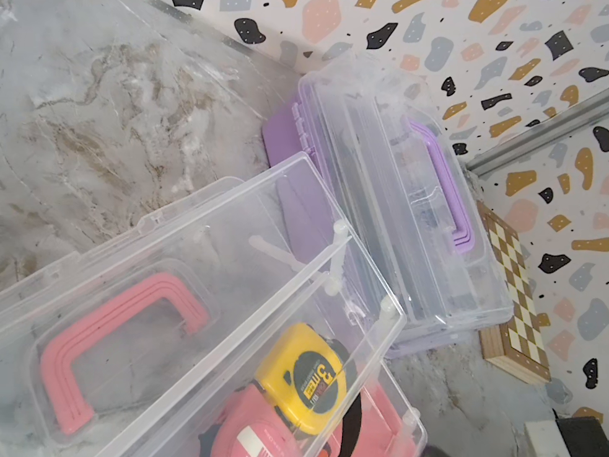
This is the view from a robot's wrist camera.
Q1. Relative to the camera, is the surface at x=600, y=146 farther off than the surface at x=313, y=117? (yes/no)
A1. Yes

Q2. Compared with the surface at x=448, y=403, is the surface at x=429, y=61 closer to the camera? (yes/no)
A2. No

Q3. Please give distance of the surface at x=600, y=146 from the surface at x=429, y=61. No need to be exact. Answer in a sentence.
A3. The surface at x=600, y=146 and the surface at x=429, y=61 sit about 37 cm from each other.

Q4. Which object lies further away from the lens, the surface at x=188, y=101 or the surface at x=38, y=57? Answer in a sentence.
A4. Of the two, the surface at x=188, y=101 and the surface at x=38, y=57, the farther is the surface at x=188, y=101.

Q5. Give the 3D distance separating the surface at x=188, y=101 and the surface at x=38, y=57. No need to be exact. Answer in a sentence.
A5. The direct distance between the surface at x=188, y=101 and the surface at x=38, y=57 works out to 14 cm.

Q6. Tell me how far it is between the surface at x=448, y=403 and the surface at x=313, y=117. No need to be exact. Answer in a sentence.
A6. Going straight from the surface at x=448, y=403 to the surface at x=313, y=117 covers 36 cm.

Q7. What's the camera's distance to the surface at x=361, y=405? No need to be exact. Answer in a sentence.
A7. In this image, the depth of the surface at x=361, y=405 is roughly 32 cm.

